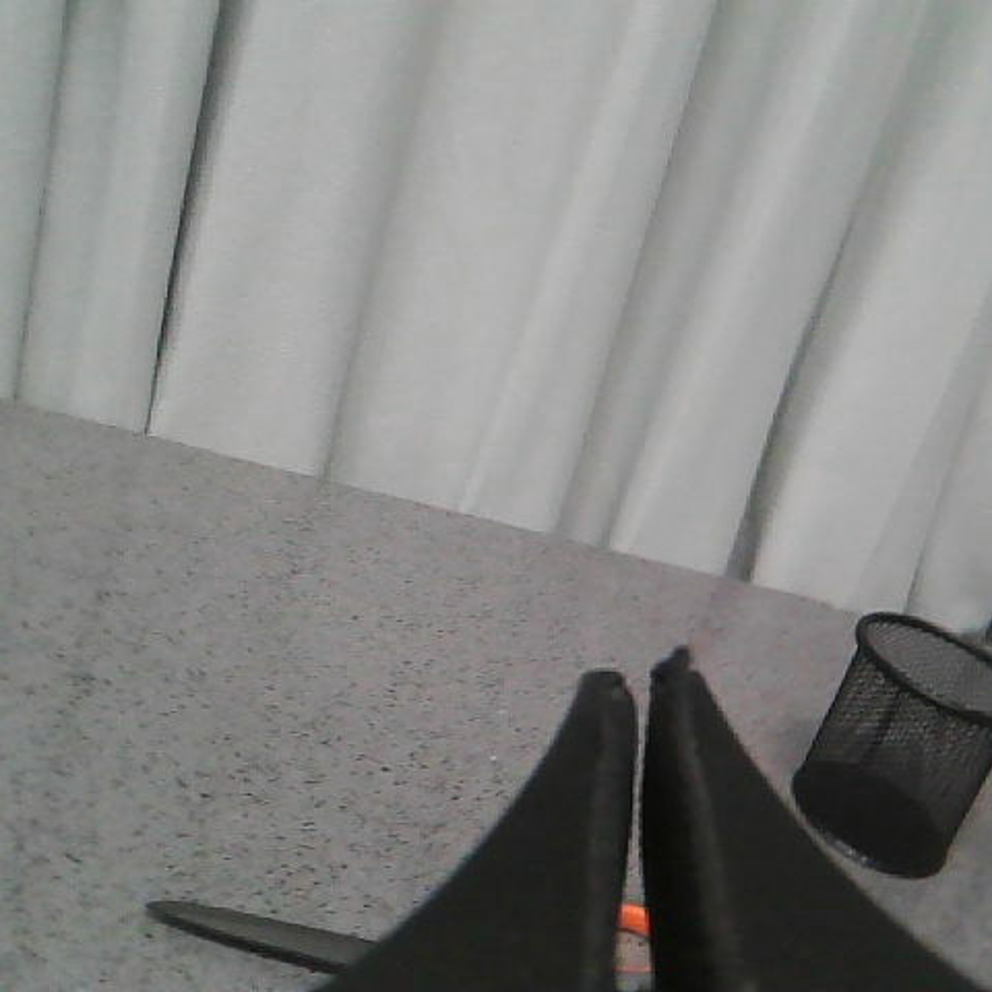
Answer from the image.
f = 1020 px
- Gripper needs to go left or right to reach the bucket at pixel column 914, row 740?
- Right.
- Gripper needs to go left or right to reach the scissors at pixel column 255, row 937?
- Left.
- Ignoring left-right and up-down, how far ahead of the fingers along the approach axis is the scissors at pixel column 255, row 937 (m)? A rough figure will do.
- Around 0.16 m.
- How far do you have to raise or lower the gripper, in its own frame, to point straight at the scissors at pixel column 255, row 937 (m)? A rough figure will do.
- Down by 0.19 m.
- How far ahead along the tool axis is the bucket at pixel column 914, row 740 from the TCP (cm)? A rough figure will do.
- Around 29 cm.
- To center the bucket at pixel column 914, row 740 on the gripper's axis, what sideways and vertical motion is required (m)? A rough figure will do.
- Right by 0.13 m, then down by 0.21 m.
